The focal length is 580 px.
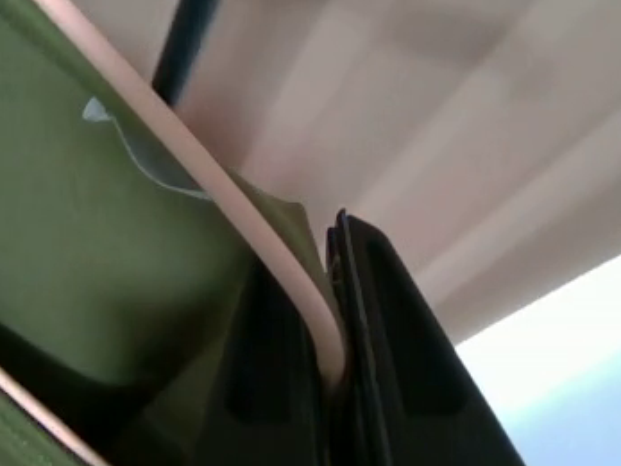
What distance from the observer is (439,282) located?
3.279ft

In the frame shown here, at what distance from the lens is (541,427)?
34.27 inches

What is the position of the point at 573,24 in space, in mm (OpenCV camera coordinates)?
(253, -201, 585)

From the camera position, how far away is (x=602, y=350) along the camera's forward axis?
827 mm

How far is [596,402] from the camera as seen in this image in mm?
822

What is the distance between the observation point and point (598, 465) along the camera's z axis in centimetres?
81.0

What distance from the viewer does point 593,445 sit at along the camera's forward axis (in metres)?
0.818

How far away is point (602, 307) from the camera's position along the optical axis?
836 mm

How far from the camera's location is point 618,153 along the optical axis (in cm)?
72.2

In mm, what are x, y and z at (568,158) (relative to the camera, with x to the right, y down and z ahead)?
(317, -91, 741)

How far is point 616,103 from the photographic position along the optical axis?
2.185ft
